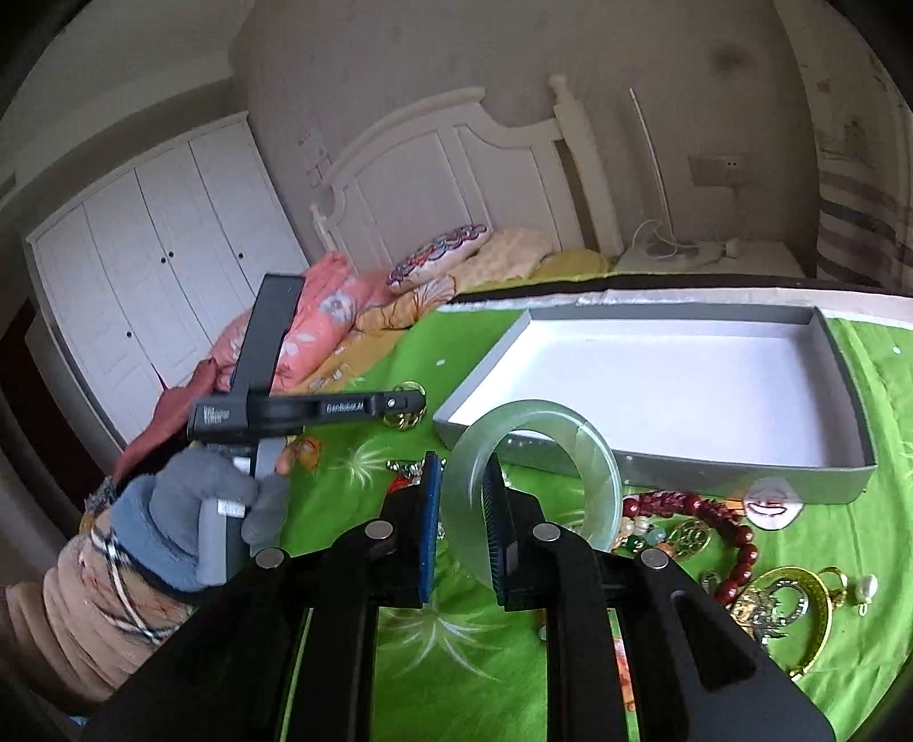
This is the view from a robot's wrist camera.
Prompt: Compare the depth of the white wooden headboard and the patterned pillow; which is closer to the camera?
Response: The patterned pillow.

